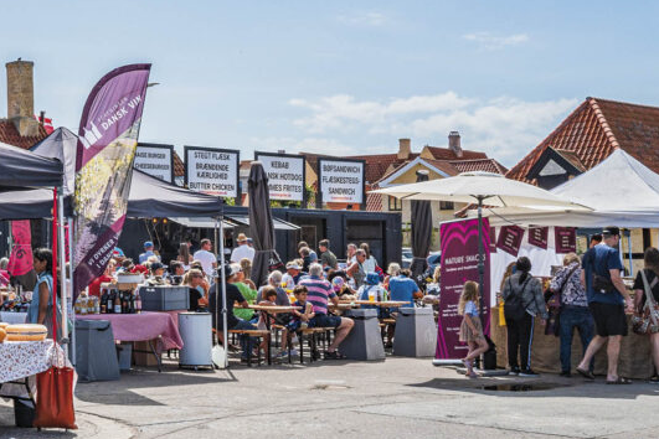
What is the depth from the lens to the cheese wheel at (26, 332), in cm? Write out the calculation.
Opposite edges: (5, 332), (48, 332)
True size parallel to the image plane: about 34.6 cm
Size in pixels = 48 - 5 = 43 px
Focal length: about 1090 px
Depth = focal length * true size / size in pixels = 1090 * 34.6 / 43 = 877.1 cm
